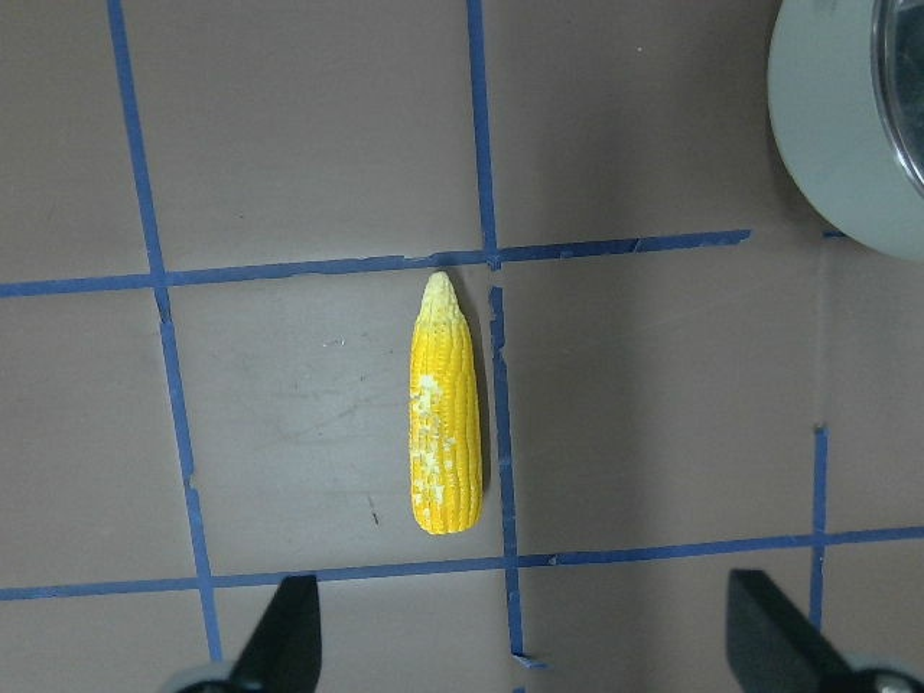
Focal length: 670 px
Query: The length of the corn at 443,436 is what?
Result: 18.6 centimeters
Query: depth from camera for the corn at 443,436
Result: 46.5 centimeters
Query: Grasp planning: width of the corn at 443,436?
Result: 4.8 centimeters
